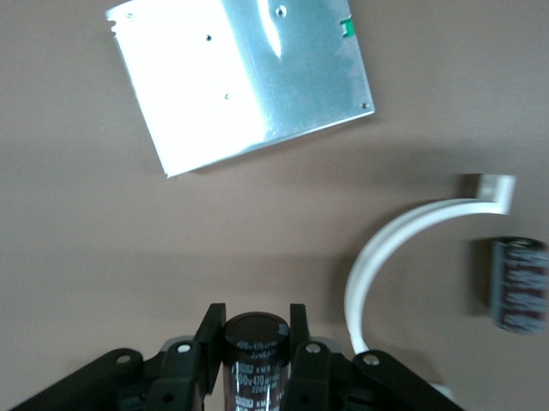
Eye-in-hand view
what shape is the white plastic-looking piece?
a curved arc, like a hook
Give the depth of the dark electrolytic capacitor @ (x=255, y=360) relative to the camera. (Unit: inches) Return JSON.
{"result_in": 5.1}
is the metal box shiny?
yes, its silvery surface is reflecting bright light.
depth of the point at (x=24, y=224)
(Unit: inches) Return JSON.
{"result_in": 10.0}
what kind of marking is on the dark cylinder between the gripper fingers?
it has light-coloured printed text on its dark side.
